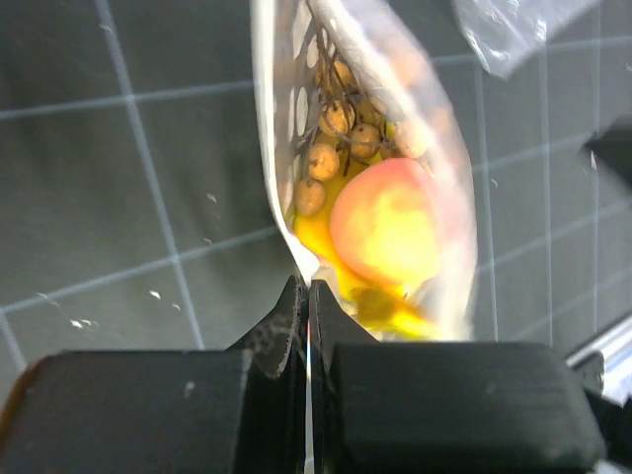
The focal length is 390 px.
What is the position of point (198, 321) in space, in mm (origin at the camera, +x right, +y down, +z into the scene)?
(-87, 60, 284)

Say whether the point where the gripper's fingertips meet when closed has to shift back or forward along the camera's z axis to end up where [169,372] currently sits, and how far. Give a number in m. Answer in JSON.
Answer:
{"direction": "back", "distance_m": 0.117}

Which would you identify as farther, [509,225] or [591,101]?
[591,101]

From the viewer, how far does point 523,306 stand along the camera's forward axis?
46.8 centimetres

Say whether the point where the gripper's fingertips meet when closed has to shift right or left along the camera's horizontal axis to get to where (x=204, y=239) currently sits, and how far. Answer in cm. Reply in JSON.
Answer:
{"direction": "left", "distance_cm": 7.7}

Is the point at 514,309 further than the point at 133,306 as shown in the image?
Yes

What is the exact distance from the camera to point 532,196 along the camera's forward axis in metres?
0.446

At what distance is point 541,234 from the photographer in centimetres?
46.3

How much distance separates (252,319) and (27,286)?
0.485ft

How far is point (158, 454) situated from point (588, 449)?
32 millimetres

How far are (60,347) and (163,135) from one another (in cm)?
15.1

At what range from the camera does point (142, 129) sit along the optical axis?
24.8cm

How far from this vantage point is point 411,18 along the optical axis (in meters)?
0.332

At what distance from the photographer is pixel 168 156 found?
0.258 meters

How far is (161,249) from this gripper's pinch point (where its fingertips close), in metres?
0.155

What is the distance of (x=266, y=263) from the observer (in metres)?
0.302

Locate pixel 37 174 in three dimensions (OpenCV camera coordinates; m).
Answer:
(-0.165, -0.038, 0.226)

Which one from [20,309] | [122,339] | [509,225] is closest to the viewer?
[20,309]

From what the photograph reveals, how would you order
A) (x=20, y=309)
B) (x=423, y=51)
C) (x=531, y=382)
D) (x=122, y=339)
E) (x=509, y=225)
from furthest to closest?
1. (x=509, y=225)
2. (x=423, y=51)
3. (x=122, y=339)
4. (x=20, y=309)
5. (x=531, y=382)

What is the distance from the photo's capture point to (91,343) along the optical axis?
25.2 centimetres

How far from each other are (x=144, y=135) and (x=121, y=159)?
21mm

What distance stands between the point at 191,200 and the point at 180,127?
49 millimetres

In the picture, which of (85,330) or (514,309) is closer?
(85,330)

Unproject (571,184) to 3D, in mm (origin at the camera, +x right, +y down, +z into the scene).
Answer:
(317, -68, 478)

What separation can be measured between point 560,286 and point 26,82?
0.577 m

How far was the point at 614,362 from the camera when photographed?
0.590m

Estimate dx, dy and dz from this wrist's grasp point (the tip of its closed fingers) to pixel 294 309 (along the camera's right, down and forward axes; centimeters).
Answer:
(-0.3, 0.1, -4.5)
